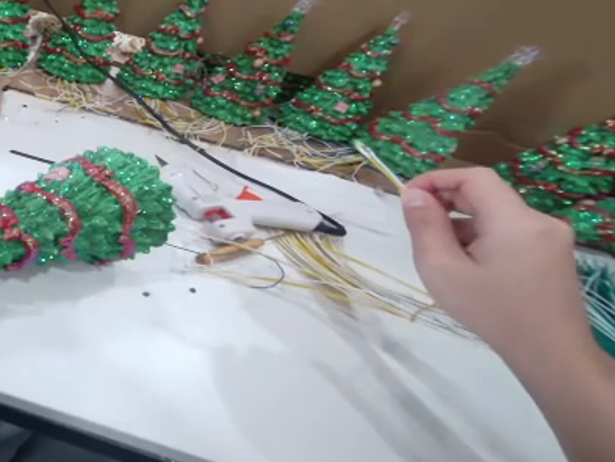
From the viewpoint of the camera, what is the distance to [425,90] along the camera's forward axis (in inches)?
28.97

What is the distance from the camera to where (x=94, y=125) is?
0.484 meters

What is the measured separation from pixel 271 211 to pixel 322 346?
144 mm

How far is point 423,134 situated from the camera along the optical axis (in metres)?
0.662

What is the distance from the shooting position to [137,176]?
0.293 m

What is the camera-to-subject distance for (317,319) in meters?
0.410

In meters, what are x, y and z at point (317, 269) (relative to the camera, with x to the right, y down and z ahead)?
(0.006, 0.039, 0.452)

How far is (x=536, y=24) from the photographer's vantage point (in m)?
0.767

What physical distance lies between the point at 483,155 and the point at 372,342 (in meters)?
0.482

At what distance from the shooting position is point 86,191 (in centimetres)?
26.8

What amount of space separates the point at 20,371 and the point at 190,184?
25.4 cm

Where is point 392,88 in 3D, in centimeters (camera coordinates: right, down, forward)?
(9.8, -23.3, 72.1)

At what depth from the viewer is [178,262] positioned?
15.11 inches

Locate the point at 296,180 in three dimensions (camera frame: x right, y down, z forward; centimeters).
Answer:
(-0.8, -6.9, 57.2)

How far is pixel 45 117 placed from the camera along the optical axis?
45.9 centimetres
